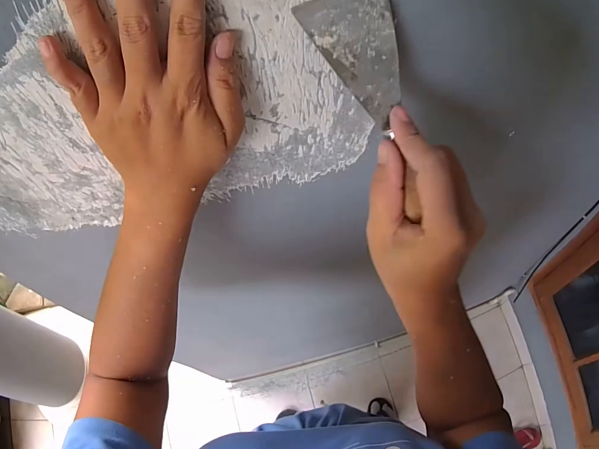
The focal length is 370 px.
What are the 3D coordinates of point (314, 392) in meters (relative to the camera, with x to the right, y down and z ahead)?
(0.079, 0.649, 1.326)

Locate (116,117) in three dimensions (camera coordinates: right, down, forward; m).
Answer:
(-0.102, -0.061, 0.184)

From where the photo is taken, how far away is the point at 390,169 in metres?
0.21

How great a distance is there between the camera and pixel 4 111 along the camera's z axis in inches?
6.64

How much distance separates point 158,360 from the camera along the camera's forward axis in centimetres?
31.3

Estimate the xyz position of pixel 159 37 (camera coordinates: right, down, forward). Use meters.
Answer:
(-0.071, -0.100, 0.166)

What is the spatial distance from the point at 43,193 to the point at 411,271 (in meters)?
0.28

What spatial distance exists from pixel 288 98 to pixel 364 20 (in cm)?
8.0

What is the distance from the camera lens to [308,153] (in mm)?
303

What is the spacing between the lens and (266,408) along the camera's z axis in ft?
4.20

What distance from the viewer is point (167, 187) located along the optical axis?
223mm

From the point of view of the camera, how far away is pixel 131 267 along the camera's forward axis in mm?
256

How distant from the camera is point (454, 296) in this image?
0.26 m

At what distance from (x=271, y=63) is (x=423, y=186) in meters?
0.12

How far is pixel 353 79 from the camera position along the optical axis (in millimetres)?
207
